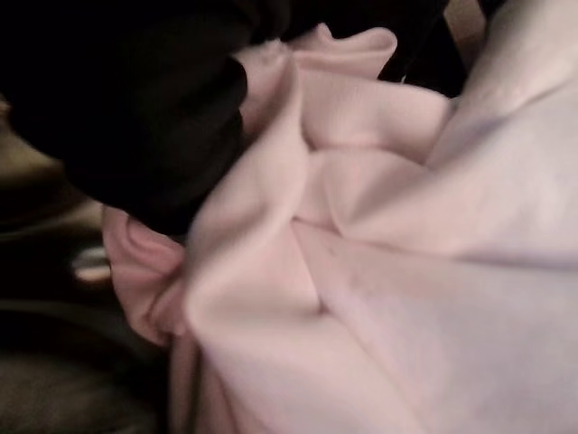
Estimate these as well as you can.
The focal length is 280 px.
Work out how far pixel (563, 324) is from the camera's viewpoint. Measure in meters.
0.075 m.
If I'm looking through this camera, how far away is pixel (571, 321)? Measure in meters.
0.075 m.
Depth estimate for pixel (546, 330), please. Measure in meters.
0.076 m.
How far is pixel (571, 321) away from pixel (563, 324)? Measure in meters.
0.002 m.
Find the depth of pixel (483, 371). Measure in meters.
0.078 m.
